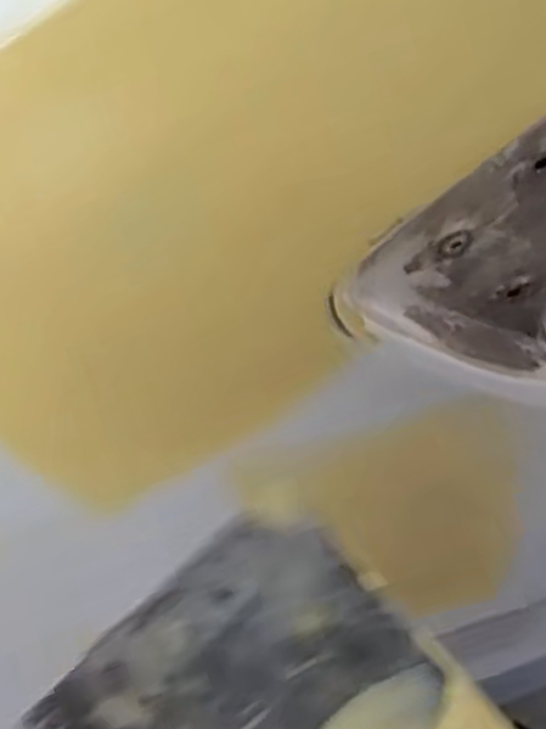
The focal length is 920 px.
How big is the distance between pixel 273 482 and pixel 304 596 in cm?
18.8

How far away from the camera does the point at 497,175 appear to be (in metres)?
0.362

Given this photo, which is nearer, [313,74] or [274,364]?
[313,74]

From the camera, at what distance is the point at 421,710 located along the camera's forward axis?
0.214m

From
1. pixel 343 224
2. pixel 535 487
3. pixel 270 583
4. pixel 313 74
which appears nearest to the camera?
pixel 270 583

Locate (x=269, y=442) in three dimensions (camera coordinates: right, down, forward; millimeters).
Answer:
(-2, 32, 391)

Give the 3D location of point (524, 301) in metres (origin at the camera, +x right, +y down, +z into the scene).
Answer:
(0.110, -0.029, 0.418)

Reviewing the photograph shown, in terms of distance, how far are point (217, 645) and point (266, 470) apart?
0.180 meters

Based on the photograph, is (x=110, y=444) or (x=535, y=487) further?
(x=535, y=487)

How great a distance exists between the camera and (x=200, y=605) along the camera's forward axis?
0.686 ft

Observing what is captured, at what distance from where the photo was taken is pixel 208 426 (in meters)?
0.381

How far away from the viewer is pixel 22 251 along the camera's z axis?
13.28 inches

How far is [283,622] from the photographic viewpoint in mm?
211

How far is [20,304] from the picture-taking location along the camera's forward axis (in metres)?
0.340

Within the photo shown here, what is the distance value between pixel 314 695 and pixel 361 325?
0.176 m

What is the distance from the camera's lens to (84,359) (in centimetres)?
35.7

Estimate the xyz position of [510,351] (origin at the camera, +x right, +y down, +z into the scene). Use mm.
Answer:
(106, -7, 431)

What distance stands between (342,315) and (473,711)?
0.175 m

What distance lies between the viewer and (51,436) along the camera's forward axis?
0.351 meters

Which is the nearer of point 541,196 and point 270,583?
point 270,583

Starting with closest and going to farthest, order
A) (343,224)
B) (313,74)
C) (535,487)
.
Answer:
(313,74)
(343,224)
(535,487)

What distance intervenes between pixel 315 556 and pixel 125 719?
67 millimetres

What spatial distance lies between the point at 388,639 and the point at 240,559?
0.037 m
